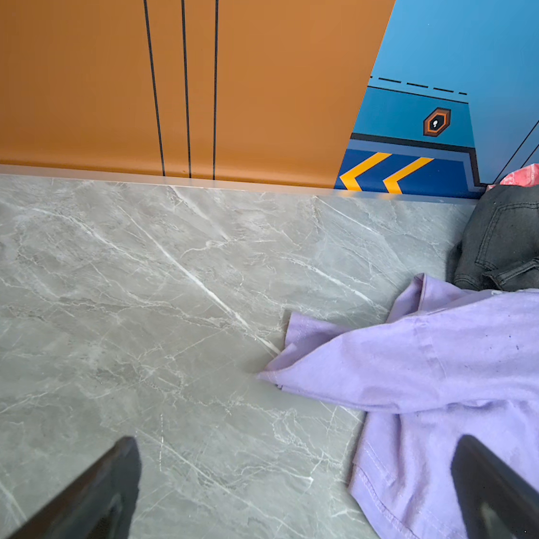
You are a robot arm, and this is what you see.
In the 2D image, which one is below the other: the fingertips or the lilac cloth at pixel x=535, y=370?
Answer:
The fingertips appear below the lilac cloth at pixel x=535, y=370 in the 2D image.
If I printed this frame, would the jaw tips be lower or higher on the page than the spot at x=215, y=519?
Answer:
The jaw tips are higher in the frame.
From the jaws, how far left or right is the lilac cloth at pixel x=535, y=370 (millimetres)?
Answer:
Measured sideways from the fingers, the position of the lilac cloth at pixel x=535, y=370 is 224 millimeters right.
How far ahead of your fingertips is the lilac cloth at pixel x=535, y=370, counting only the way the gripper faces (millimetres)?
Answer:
Counting only the direction the gripper points, the lilac cloth at pixel x=535, y=370 is ahead of the jaw tips by 168 millimeters.
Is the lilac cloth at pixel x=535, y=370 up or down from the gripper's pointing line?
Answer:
To aim directly at the lilac cloth at pixel x=535, y=370, the end effector must shift, in its own frame, down.
